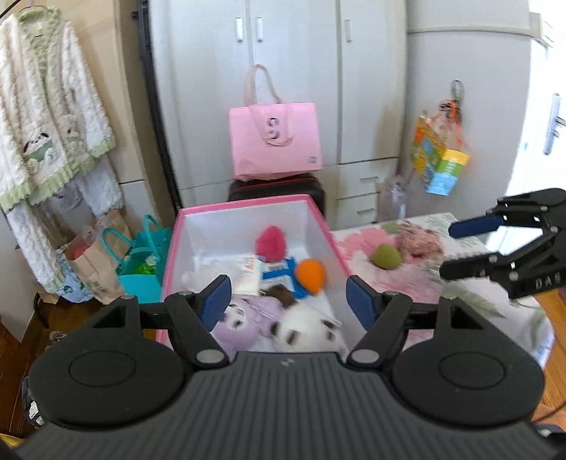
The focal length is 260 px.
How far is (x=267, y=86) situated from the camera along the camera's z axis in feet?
2.997

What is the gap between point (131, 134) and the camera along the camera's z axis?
0.951 m

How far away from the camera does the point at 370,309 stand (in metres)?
0.104

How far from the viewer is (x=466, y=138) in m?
0.769

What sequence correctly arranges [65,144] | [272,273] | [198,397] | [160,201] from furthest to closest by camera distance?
1. [160,201]
2. [65,144]
3. [272,273]
4. [198,397]

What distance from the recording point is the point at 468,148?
769mm

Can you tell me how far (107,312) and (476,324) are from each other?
13.0cm

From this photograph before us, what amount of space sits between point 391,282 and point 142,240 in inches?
39.87

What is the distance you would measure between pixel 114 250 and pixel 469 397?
45.29 inches

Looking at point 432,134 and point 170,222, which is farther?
point 170,222

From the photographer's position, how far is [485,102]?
634 millimetres

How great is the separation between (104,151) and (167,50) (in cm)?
44.4

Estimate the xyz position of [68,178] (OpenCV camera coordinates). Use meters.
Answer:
(-0.710, -0.132, 0.635)

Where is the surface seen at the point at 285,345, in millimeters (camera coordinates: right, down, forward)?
(-1, 136, 260)

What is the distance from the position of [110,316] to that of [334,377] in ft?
0.263

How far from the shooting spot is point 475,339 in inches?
2.22

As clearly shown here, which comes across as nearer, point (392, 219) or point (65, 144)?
point (65, 144)

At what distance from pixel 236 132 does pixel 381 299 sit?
88.4 cm

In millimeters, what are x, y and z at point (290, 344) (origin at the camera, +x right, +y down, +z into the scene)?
(5, 133, 258)

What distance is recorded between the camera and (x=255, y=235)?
44.8 cm

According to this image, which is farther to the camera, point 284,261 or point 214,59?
point 214,59

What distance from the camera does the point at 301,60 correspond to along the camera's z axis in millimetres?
885

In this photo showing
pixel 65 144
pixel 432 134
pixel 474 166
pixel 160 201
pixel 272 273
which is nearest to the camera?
pixel 272 273
